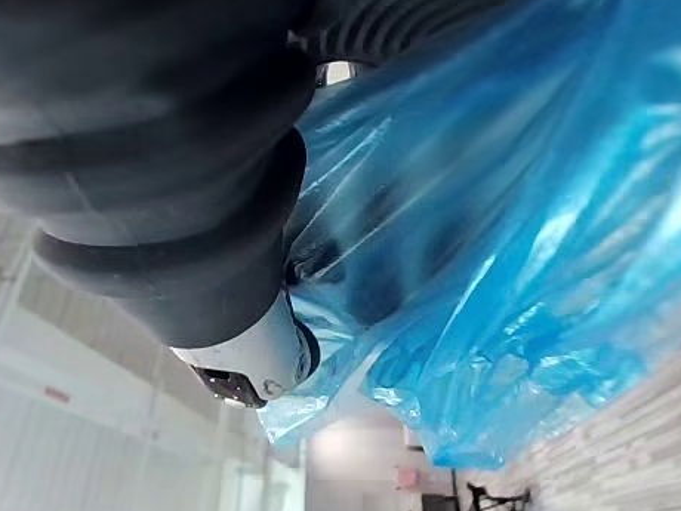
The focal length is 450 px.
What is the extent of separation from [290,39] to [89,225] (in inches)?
3.04

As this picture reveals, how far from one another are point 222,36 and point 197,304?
94mm

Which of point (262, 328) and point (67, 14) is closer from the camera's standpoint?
point (67, 14)

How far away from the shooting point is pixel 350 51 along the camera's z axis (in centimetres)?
17.2

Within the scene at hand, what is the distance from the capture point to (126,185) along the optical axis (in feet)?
0.365

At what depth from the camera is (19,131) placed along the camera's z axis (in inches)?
5.67

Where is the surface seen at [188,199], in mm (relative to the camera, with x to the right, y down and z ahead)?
(-42, -16, 123)

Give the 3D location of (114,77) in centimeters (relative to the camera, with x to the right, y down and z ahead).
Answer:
(-5.0, -3.9, 9.7)

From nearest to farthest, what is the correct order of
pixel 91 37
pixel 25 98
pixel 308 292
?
pixel 91 37
pixel 25 98
pixel 308 292

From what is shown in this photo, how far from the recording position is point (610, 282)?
167 mm

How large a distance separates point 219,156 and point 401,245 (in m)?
0.085

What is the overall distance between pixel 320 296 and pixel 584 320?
10.3 centimetres

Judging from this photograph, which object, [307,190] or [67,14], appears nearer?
[67,14]

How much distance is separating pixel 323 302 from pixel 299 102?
9.5 centimetres

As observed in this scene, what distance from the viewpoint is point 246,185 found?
0.437 feet

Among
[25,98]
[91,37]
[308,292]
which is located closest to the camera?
[91,37]

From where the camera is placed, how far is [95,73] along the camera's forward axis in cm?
9.5

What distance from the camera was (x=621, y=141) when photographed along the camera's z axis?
14.7cm

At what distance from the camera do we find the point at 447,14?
0.509 ft

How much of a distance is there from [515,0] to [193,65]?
101mm

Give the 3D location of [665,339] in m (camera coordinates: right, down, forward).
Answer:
(0.126, 0.033, 0.183)

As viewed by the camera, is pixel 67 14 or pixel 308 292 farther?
pixel 308 292

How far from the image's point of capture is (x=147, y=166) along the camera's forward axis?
0.111m
